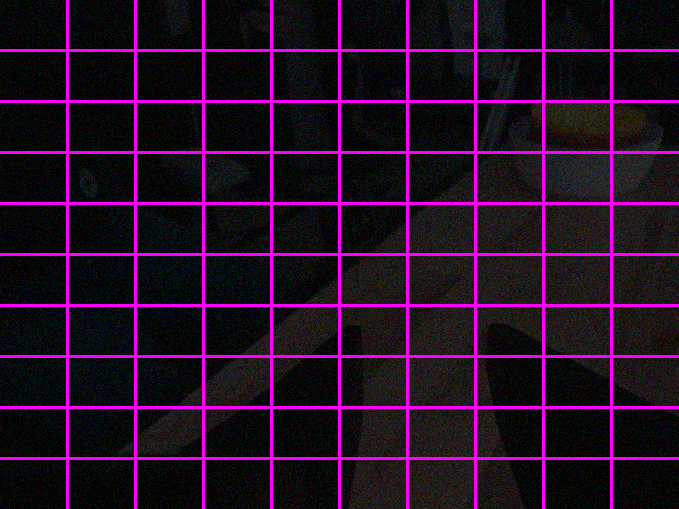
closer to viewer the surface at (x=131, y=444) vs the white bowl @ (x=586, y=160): The surface at (x=131, y=444)
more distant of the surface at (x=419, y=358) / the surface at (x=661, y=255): The surface at (x=661, y=255)
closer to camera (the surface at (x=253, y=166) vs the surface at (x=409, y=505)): The surface at (x=409, y=505)
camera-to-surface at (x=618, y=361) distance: 0.309 m
